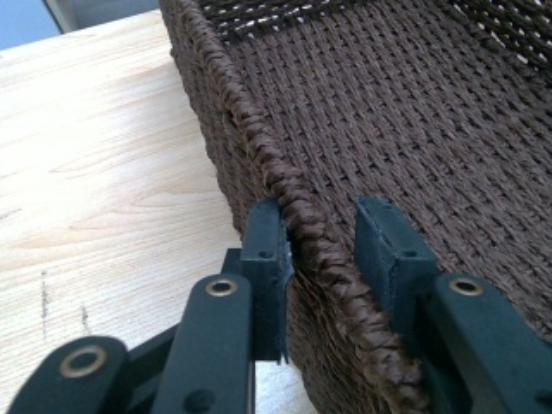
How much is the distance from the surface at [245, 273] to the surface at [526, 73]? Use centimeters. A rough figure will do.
30cm
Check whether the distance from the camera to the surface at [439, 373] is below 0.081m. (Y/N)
Y
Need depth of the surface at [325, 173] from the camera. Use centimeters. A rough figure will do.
23cm
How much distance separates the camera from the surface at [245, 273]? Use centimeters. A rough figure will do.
8cm
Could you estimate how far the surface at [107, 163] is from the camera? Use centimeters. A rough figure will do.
27cm
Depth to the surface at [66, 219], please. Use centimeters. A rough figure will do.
24cm
